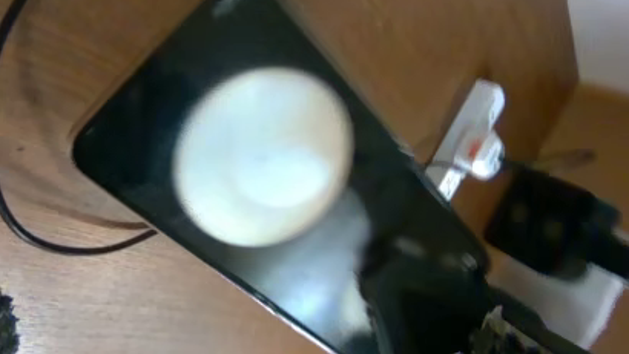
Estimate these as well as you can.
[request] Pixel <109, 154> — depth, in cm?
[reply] 12.5 centimeters.
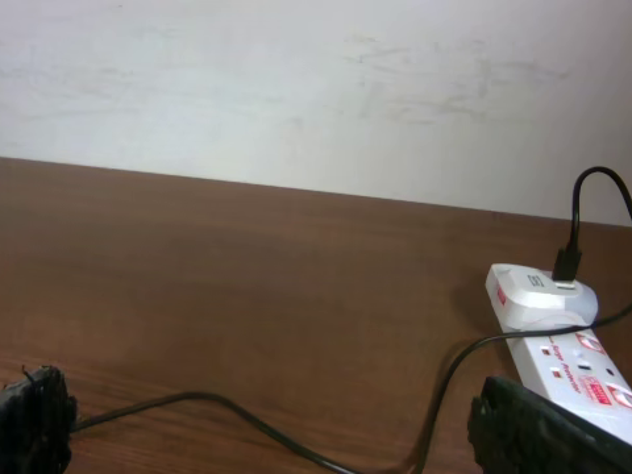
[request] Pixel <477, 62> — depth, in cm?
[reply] 53.3 centimeters.
